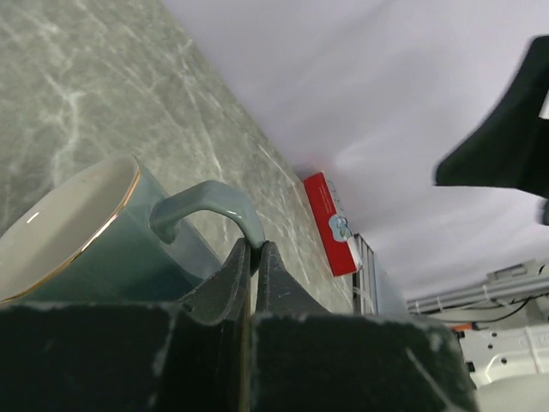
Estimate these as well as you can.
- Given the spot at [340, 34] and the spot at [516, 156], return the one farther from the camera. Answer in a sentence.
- From the camera's viewpoint, the farther of the spot at [340, 34] and the spot at [516, 156] is the spot at [340, 34].
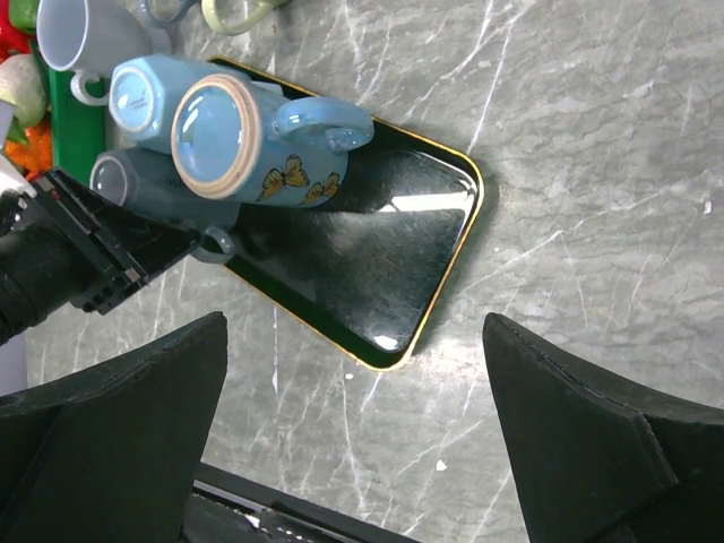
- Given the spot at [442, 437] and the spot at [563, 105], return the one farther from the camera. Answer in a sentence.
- From the camera's viewpoint, the farther of the spot at [442, 437] and the spot at [563, 105] is the spot at [442, 437].
